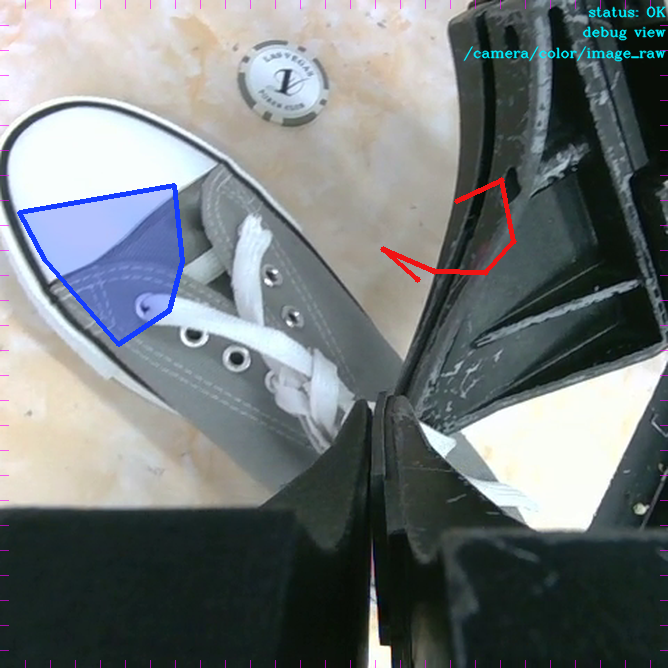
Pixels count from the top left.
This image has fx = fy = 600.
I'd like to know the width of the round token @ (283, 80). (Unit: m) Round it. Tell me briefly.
In reality, the round token @ (283, 80) is 0.04m wide.
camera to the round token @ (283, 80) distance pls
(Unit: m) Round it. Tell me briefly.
The camera sees the round token @ (283, 80) at a depth of 0.27m.
